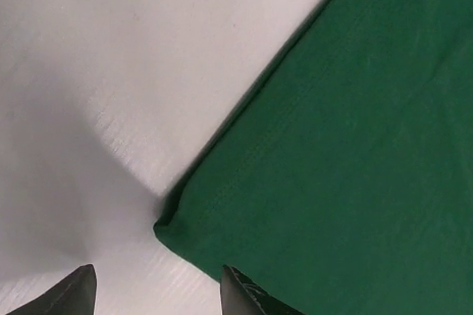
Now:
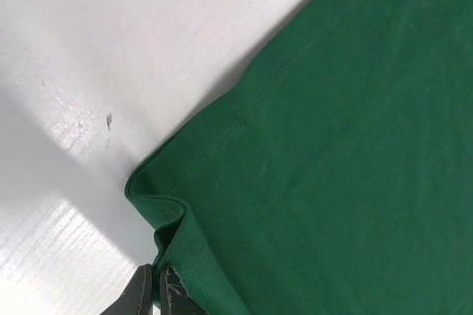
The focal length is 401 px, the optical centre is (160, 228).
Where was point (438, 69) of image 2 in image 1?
out of view
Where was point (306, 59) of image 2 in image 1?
out of view
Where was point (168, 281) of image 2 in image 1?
on the gripper
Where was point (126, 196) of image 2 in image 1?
moved
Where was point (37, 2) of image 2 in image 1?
out of view
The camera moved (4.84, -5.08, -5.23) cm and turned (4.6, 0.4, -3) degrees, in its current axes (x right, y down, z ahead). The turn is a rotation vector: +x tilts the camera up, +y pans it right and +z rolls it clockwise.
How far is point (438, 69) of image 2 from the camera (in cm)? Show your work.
In image 1: out of view, so can't triangulate
Depth ≈ 25.8 cm
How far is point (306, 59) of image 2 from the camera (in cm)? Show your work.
In image 1: out of view, so can't triangulate
Depth ≈ 21.0 cm
